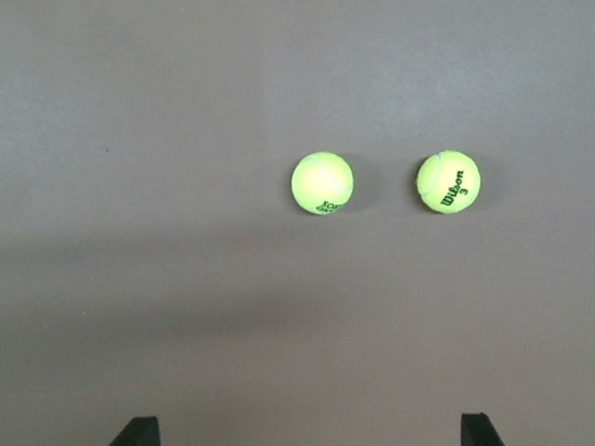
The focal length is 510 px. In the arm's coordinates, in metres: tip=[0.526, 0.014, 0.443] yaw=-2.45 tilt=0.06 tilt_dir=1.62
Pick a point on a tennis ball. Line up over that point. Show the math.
Tennis ball: at (322, 177)
Going straight down, the gripper lands at: (344, 228)
Error right in the image ~ -0.021 m
Error up in the image ~ 0.062 m
Image right, in the arm's axes = (cos(yaw), sin(yaw)) = (cos(-2.45), sin(-2.45)) = (-0.770, -0.638)
Image up, in the arm's axes = (-sin(yaw), cos(yaw)) = (0.638, -0.770)
Move = error right * image right + error up * image up = -0.021 * (-0.770, -0.638) + 0.062 * (0.638, -0.770) = (0.056, -0.034) m
Target = tip + move = (0.526, 0.014) + (0.056, -0.034) = (0.582, -0.020) m
Length of the move = sqrt(0.056**2 + (-0.034)**2) = 0.066 m
Lined up to begin with (within 0.02 m)? 0.066 >= 0.02, so no
